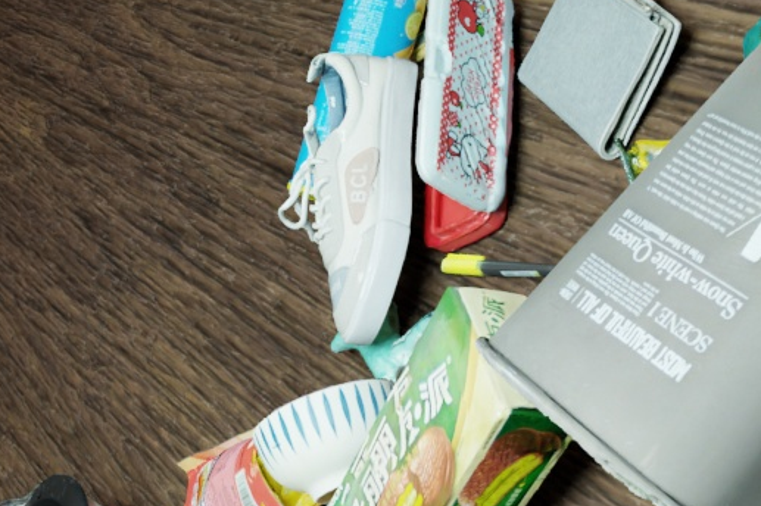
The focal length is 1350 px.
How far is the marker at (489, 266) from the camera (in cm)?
98.9
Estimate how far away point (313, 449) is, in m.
0.978
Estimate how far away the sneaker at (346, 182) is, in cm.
104.4
